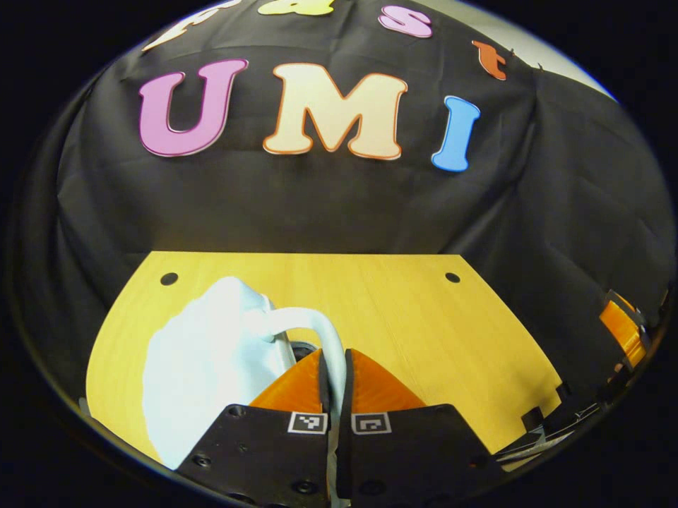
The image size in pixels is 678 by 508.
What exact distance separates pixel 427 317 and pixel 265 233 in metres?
0.509

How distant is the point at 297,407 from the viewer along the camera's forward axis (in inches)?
2.84

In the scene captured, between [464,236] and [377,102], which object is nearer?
[377,102]

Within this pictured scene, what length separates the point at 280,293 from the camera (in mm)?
521

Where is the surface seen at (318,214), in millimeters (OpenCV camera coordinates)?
(-58, -125, 623)

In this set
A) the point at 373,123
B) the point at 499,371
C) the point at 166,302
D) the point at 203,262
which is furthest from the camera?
the point at 203,262

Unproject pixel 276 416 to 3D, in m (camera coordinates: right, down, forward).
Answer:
(-0.023, 0.067, 0.060)

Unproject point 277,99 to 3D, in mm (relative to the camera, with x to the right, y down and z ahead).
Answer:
(-148, -422, 405)

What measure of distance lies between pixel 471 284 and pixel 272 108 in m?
0.815

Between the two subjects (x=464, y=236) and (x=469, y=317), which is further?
(x=464, y=236)

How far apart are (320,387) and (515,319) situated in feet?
2.308

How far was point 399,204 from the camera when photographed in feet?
2.143

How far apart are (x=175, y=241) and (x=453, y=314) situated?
84.4cm

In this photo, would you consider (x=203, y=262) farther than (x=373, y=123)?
Yes

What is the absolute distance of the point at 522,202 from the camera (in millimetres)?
651

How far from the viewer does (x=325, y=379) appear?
9.9 cm

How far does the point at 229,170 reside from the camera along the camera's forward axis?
0.491m

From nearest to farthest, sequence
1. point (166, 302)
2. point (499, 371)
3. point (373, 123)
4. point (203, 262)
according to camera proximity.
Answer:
1. point (499, 371)
2. point (166, 302)
3. point (373, 123)
4. point (203, 262)

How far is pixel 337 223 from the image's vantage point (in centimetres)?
65.2

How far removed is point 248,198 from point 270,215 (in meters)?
0.084

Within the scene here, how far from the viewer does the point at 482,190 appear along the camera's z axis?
651 millimetres

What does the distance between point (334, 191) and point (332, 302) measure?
329mm

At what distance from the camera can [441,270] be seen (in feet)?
2.283
